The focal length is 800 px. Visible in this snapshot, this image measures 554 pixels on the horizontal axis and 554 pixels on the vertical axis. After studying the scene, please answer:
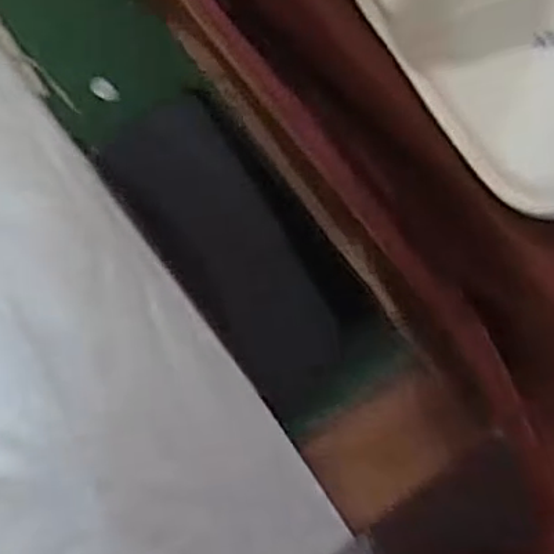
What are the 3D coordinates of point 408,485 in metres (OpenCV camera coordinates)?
(0.061, 0.099, 0.405)

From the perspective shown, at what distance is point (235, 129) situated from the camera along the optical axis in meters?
0.448

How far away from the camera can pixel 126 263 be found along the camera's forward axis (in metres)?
0.409

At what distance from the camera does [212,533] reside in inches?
14.84

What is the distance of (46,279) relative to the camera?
0.404 metres

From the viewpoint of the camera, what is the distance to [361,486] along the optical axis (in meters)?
0.405

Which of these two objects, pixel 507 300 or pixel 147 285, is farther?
pixel 147 285

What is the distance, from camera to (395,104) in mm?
350

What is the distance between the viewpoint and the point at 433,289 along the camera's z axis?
360 millimetres

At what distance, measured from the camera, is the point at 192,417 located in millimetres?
392

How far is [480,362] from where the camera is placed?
348 millimetres

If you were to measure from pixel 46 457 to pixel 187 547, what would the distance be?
7.7 centimetres

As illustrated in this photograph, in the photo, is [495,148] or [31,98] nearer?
[495,148]

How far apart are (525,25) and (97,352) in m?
0.246

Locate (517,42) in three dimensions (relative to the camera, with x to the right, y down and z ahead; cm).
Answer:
(9.8, -9.7, 33.3)

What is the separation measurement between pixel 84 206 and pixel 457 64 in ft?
0.660

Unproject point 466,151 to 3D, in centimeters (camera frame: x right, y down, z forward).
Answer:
(7.6, -5.2, 33.2)

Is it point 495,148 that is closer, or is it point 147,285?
point 495,148

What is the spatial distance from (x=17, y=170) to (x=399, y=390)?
0.232 metres

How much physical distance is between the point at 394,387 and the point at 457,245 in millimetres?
99

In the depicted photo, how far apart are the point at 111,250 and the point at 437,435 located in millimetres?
186
